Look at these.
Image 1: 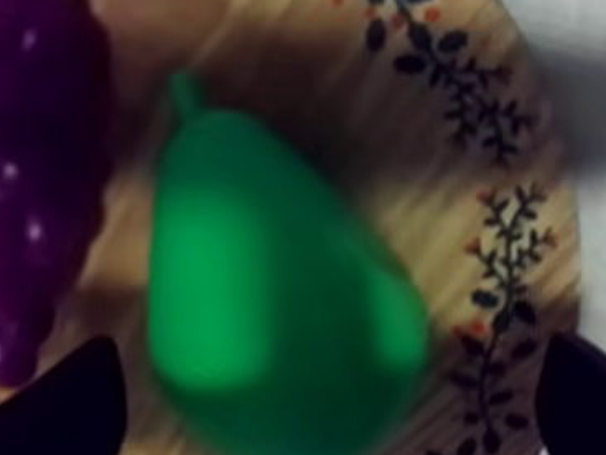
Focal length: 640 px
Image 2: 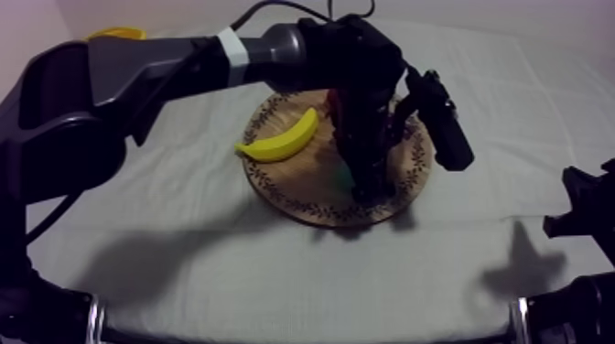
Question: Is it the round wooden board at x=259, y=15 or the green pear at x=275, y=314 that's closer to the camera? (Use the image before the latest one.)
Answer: green pear

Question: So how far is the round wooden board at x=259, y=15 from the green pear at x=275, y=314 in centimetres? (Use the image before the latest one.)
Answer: 8.1

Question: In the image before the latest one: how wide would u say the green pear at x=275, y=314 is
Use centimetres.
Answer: 7.4

